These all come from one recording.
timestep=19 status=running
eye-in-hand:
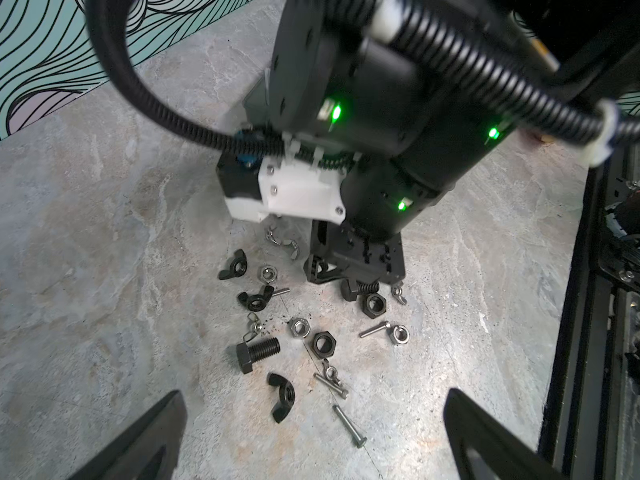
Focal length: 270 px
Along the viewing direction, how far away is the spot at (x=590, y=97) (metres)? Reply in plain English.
The depth of the spot at (x=590, y=97) is 0.099 m.
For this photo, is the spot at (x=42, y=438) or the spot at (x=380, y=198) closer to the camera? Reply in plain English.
The nearer to the camera, of the spot at (x=42, y=438) and the spot at (x=380, y=198), is the spot at (x=380, y=198).
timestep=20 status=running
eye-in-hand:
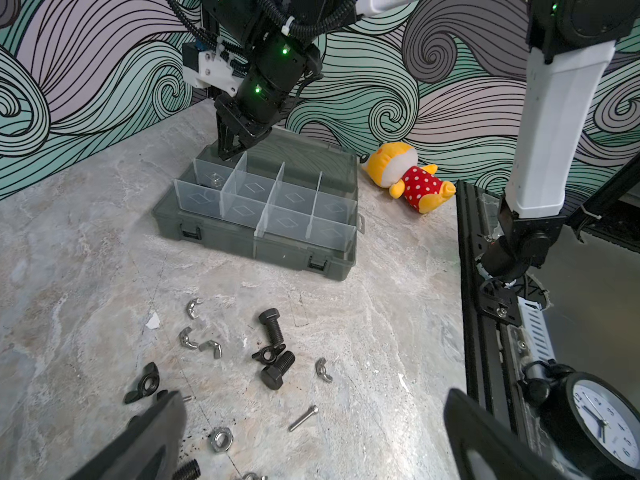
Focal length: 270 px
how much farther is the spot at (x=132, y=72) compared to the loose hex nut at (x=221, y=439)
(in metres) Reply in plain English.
Relative to the loose hex nut at (x=221, y=439), the spot at (x=132, y=72) is further back by 0.296 m.
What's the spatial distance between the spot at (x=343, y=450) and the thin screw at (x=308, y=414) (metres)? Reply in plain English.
The distance separating the spot at (x=343, y=450) and the thin screw at (x=308, y=414) is roughly 0.048 m.
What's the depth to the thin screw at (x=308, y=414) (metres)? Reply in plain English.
From the viewpoint of this photo, the thin screw at (x=308, y=414) is 0.292 m away.
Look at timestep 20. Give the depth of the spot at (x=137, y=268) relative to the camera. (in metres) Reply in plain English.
The spot at (x=137, y=268) appears at a camera distance of 0.365 m.
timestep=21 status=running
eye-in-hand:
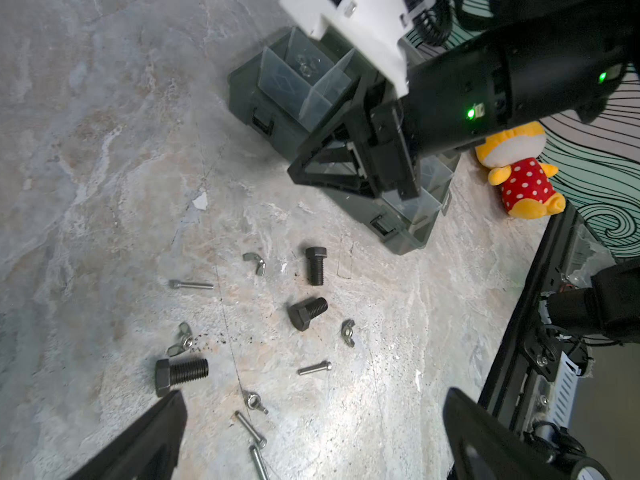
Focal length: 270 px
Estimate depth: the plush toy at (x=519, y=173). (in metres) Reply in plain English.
The plush toy at (x=519, y=173) appears at a camera distance of 0.470 m.
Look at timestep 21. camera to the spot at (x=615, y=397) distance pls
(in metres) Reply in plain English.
The spot at (x=615, y=397) is at a depth of 0.443 m.
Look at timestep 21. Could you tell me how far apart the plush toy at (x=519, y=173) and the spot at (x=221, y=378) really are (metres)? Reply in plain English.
The straight-line distance between the plush toy at (x=519, y=173) and the spot at (x=221, y=378) is 0.537 m.
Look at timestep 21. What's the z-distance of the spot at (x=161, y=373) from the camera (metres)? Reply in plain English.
The depth at the spot at (x=161, y=373) is 0.214 m.
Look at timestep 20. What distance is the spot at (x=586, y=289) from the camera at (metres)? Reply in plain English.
As far as I can tell, the spot at (x=586, y=289) is 0.534 m from the camera.
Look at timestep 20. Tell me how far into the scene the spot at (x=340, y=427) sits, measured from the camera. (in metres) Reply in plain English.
The distance from the camera to the spot at (x=340, y=427) is 0.292 m.
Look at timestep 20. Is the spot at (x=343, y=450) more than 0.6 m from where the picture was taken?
No.
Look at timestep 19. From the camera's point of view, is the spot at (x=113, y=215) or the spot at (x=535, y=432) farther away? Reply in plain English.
Comparing the spot at (x=535, y=432) with the spot at (x=113, y=215), the object at greater depth is the spot at (x=113, y=215).
